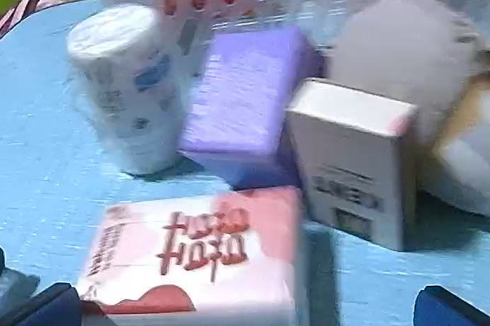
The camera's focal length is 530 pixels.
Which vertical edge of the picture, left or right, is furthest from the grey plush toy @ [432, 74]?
left
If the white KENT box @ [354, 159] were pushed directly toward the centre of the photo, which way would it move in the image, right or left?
left
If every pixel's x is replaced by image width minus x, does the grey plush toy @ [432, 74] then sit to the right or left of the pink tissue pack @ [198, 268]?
left
